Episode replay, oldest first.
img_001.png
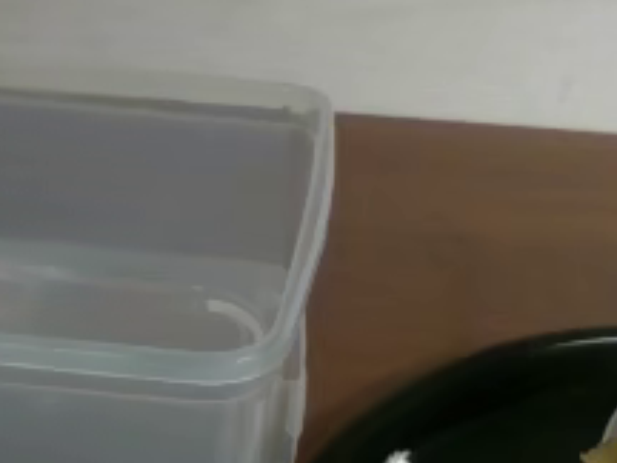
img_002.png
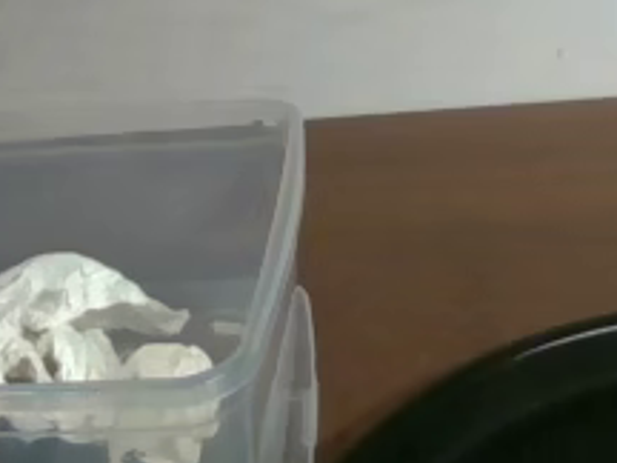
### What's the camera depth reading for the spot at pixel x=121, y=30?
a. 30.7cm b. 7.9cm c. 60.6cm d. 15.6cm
c

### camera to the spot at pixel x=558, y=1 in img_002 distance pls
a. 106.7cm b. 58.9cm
b

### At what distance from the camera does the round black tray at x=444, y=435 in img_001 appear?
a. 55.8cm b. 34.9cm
b

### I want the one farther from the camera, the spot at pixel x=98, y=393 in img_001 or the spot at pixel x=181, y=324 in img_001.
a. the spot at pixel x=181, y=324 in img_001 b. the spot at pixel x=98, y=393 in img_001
a

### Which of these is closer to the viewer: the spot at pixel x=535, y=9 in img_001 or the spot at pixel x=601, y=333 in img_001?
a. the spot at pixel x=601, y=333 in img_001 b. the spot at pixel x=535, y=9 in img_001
a

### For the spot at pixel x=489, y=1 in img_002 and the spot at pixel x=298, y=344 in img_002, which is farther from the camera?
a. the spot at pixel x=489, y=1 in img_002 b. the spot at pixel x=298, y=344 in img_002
a

